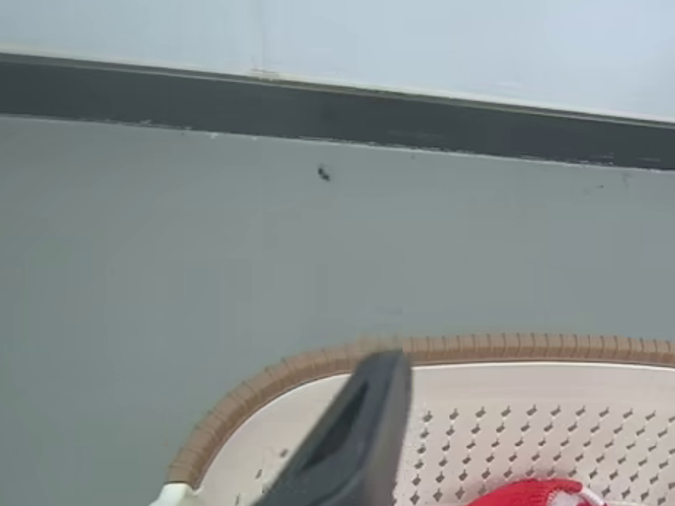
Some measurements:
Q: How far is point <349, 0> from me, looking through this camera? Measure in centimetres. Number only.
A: 49.5
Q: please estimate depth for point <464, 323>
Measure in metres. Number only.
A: 0.478
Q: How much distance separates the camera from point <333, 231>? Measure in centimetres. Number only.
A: 52.6
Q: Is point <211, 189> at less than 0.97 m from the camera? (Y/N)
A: Y.
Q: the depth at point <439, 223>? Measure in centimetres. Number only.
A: 53.1
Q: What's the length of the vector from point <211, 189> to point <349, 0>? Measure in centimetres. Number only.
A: 15.9
